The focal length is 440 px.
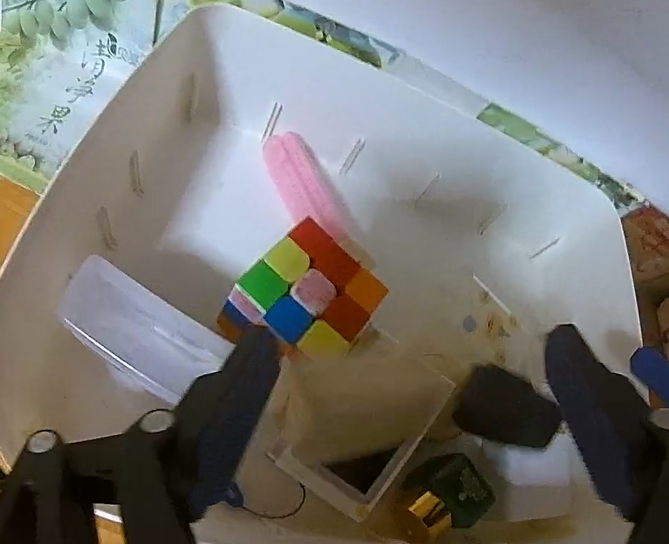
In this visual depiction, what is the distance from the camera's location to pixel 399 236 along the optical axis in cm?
29.7

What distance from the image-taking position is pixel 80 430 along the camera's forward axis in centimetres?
17.8

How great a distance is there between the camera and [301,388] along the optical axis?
0.184 metres

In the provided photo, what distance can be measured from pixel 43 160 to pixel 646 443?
305mm

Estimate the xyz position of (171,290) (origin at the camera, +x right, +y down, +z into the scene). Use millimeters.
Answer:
(-89, 12, 226)

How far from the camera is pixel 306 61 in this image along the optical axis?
0.232 m

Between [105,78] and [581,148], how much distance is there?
33.6cm

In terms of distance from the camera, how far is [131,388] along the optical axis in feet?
0.646

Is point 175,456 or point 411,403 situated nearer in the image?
point 175,456

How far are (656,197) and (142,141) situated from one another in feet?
1.174

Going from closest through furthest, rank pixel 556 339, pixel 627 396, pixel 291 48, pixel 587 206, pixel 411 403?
pixel 627 396 < pixel 556 339 < pixel 411 403 < pixel 291 48 < pixel 587 206

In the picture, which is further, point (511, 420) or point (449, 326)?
point (449, 326)

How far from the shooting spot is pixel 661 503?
0.046 meters

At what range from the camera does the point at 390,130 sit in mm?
264

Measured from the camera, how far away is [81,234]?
0.175 metres

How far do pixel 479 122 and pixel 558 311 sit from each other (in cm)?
15.3

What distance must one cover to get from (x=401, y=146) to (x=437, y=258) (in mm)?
82

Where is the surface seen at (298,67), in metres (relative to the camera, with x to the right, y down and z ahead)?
(-0.024, -0.118, 0.236)

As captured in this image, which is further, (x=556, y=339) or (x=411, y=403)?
(x=411, y=403)

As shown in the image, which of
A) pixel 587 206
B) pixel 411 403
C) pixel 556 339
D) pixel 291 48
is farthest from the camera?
pixel 587 206

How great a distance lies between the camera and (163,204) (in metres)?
0.243

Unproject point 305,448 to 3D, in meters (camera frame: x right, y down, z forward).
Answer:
(-0.015, 0.080, 0.187)

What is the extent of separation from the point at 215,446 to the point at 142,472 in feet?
0.052
